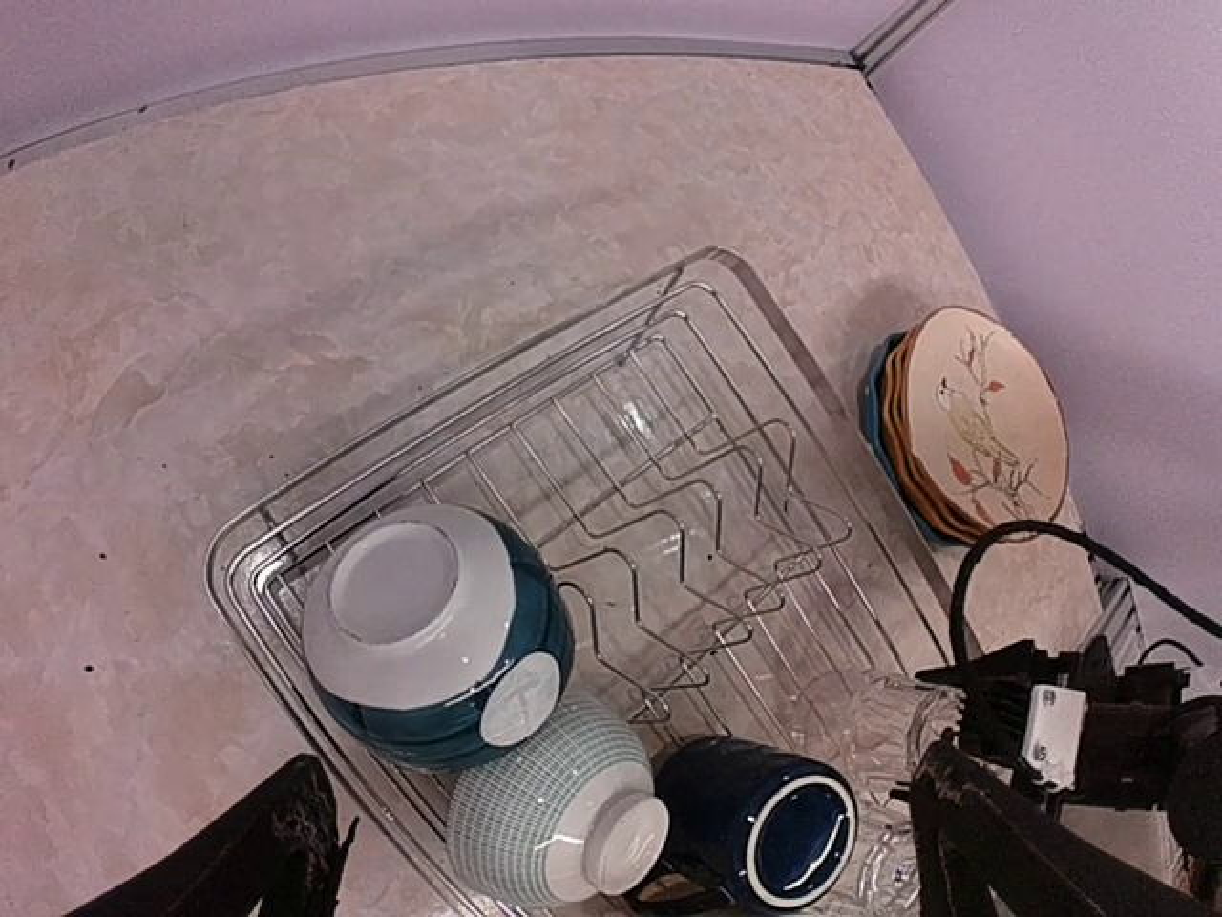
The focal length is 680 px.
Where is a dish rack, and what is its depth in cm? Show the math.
Location: (663, 438)
Opposite edges: (456, 381), (667, 743)
Size in pixels = sqrt((667 - 456)^2 + (743 - 381)^2) = 419 px
Real size ≈ 25.1 cm
Depth = focal length * real size / size in pixels = 680 * 25.1 / 419 = 40.7 cm
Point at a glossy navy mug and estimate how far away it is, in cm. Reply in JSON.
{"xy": [760, 835], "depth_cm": 27.2}
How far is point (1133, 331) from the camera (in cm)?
57.6
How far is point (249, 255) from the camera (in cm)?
35.0
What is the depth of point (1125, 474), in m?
0.63
